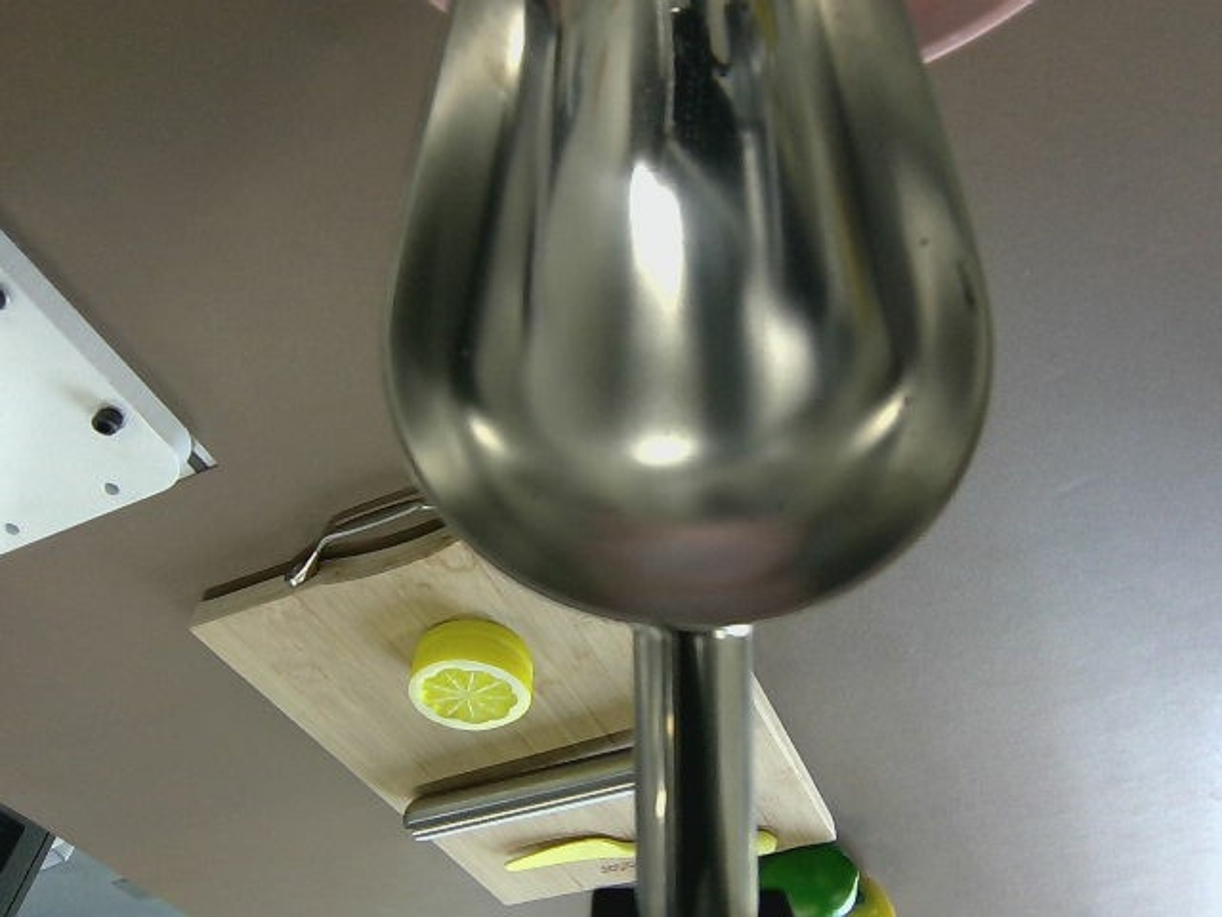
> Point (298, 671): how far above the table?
17mm
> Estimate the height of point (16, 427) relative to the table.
15mm
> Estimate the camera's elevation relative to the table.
297mm
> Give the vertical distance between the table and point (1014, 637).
0mm
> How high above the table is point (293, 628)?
17mm
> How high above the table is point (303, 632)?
17mm
